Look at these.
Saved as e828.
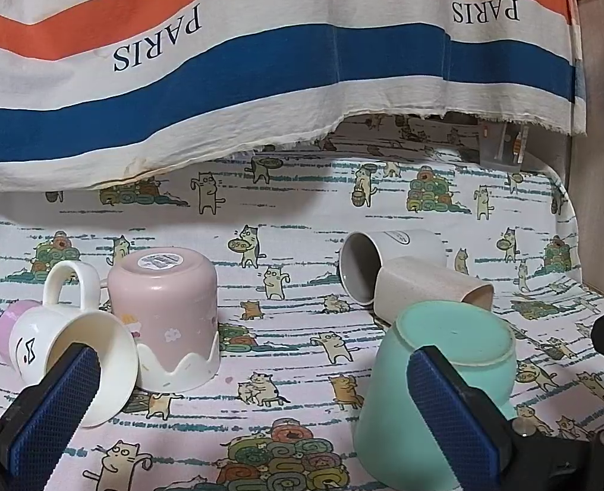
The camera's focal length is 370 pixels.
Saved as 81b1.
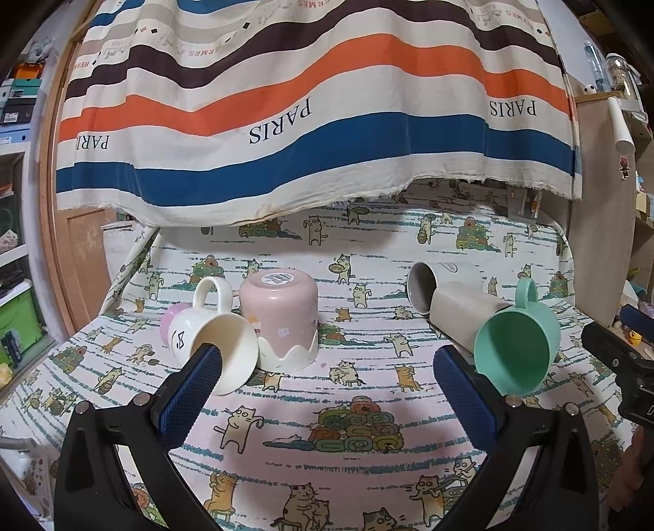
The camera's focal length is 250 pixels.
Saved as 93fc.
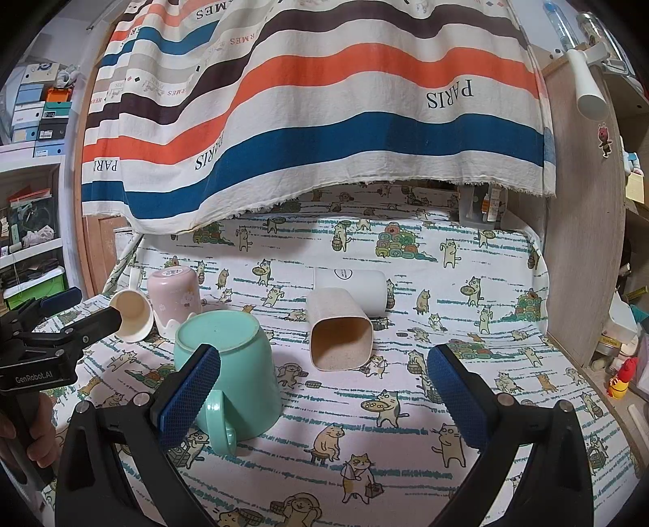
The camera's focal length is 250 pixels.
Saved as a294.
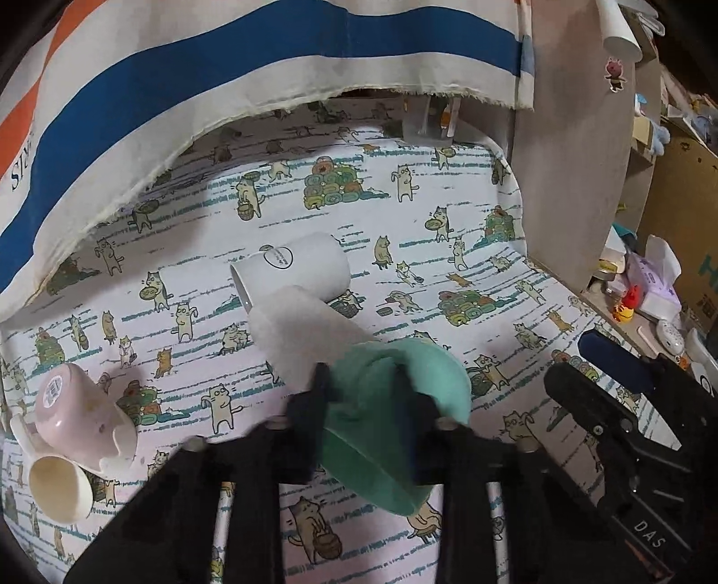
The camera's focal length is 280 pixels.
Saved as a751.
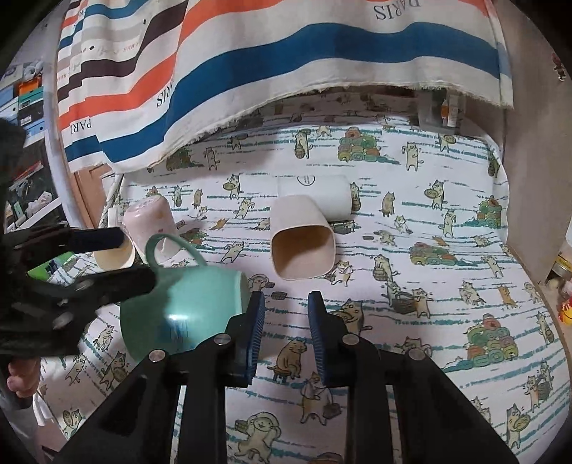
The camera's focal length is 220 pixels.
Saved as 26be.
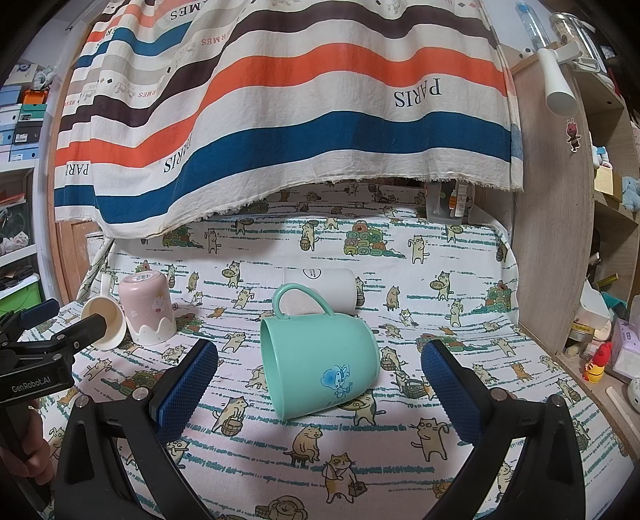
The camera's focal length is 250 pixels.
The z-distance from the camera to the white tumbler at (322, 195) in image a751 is 12.1 inches.
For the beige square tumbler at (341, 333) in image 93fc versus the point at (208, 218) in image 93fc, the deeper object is the point at (208, 218) in image 93fc.
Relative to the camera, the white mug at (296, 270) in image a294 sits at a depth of 10.0 inches.
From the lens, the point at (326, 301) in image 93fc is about 11.6 inches away.
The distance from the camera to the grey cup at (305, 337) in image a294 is 7.5 inches.
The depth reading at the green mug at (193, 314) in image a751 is 4.7 inches.
